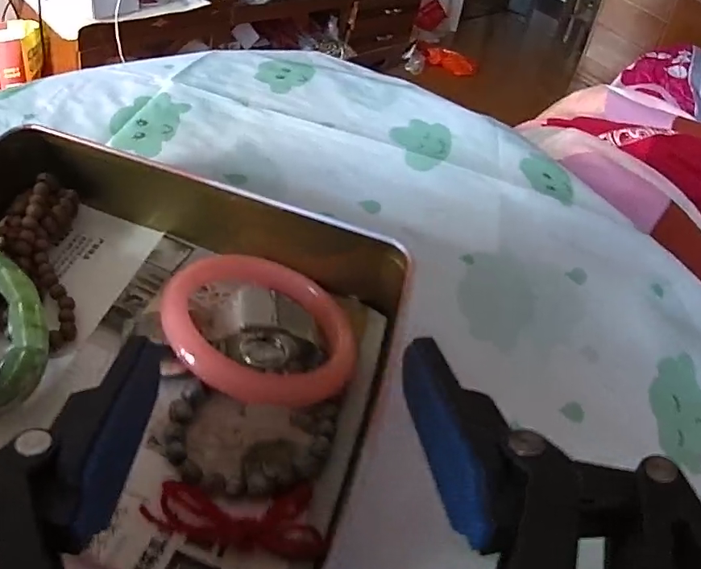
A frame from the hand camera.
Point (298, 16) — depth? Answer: Approx. 56.7 inches.
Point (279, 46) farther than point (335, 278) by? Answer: Approx. 48.2 inches.
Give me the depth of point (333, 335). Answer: Approx. 7.8 inches.
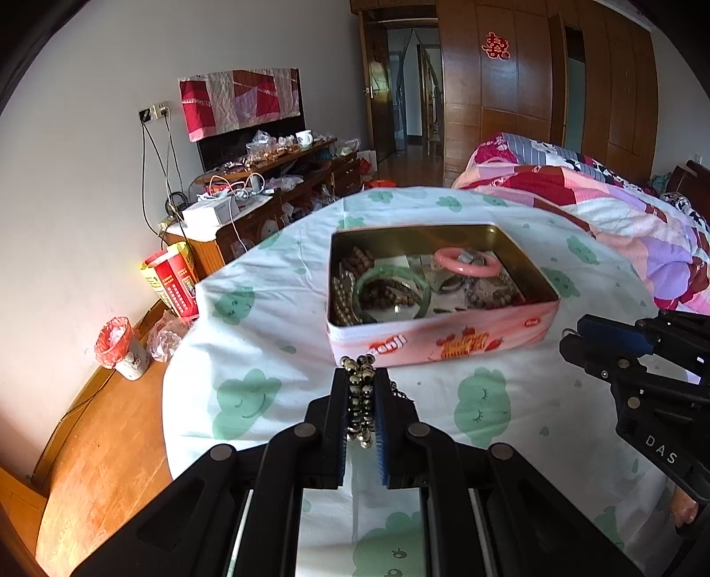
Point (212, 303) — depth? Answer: Approx. 10.4 inches.
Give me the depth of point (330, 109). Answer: Approx. 79.4 inches.
